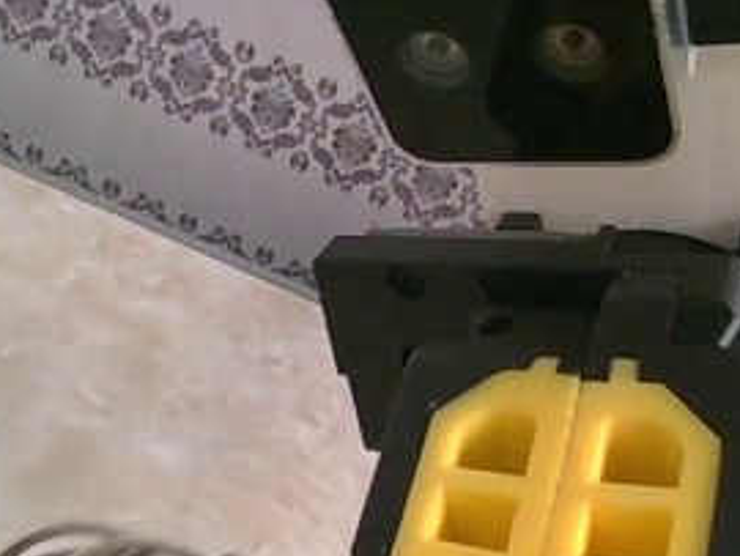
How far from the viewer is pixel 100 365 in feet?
1.837

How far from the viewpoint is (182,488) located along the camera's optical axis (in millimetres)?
507

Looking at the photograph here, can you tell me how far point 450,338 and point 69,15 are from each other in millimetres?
626

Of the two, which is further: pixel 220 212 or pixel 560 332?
pixel 220 212

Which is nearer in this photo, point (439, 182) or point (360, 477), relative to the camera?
point (360, 477)

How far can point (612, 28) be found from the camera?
0.133 m

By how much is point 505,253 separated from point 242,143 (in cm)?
59.7

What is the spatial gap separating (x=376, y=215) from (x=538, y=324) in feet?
1.946

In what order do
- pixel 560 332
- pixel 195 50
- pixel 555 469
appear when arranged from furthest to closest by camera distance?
pixel 195 50 > pixel 560 332 > pixel 555 469

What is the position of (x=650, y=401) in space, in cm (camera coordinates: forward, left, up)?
(13.9, -3.7, -1.6)

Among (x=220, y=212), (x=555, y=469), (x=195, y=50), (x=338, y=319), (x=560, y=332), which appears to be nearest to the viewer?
(x=555, y=469)

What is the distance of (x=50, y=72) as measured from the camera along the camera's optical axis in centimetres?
75.5

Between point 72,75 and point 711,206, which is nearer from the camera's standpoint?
point 711,206

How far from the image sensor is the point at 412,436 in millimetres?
147

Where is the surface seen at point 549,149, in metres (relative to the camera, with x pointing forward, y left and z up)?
(0.155, -0.026, 0.018)

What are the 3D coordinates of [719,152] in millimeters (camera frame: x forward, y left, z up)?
(157, -51, 18)

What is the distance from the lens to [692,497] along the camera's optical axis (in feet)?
0.418

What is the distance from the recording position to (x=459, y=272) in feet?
0.552

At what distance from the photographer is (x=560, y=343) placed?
0.158 meters

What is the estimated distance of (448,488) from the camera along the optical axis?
13.9 centimetres

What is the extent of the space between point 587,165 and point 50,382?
421 mm

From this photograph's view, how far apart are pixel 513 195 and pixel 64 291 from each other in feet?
1.529

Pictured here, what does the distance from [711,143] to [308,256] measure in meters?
0.629
